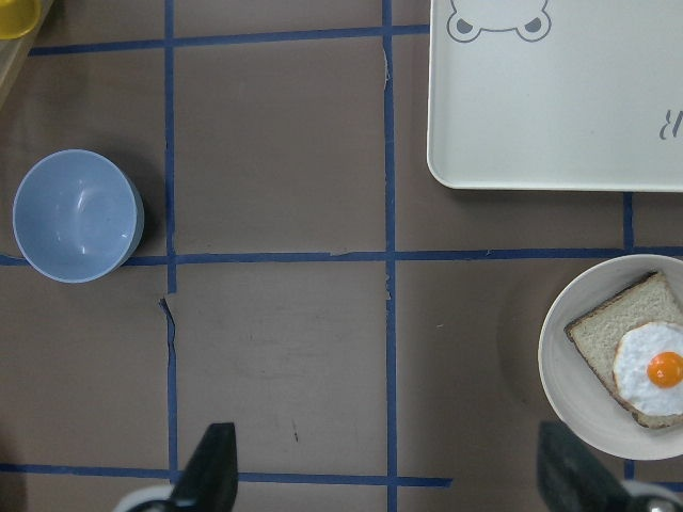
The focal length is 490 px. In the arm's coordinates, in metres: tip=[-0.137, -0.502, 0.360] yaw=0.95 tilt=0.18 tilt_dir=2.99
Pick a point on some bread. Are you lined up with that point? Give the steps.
Bread: pixel (648, 301)
Where the gripper would land: (388, 327)
Gap right in the picture ≈ 0.253 m
Gap up in the picture ≈ 0.023 m
Picture right, in the arm's axes = (cos(yaw), sin(yaw)) = (cos(0.95), sin(0.95)) = (0.582, 0.813)
Picture up, in the arm's axes = (-sin(yaw), cos(yaw)) = (-0.813, 0.582)
Move = gap right * picture right + gap up * picture up = 0.253 * (0.582, 0.813) + 0.023 * (-0.813, 0.582) = (0.129, 0.219) m
Target = tip + move = (-0.137, -0.502) + (0.129, 0.219) = (-0.008, -0.283) m
Length of the move = sqrt(0.129^2 + 0.219^2) = 0.254 m
Lined up (within 0.02 m)? 0.254 >= 0.02, so no
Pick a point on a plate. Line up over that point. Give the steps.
Plate: pixel (574, 392)
Where the gripper would land: (388, 327)
Gap right in the picture ≈ 0.186 m
Gap up in the picture ≈ -0.068 m
Picture right, in the arm's axes = (cos(yaw), sin(yaw)) = (cos(0.95), sin(0.95)) = (0.582, 0.813)
Picture up, in the arm's axes = (-sin(yaw), cos(yaw)) = (-0.813, 0.582)
Move = gap right * picture right + gap up * picture up = 0.186 * (0.582, 0.813) + (-0.068) * (-0.813, 0.582) = (0.164, 0.112) m
Target = tip + move = (-0.137, -0.502) + (0.164, 0.112) = (0.027, -0.390) m
Length of the move = sqrt(0.164^2 + 0.112^2) = 0.199 m
Lined up before the move (within 0.02 m)? 0.199 >= 0.02, so no
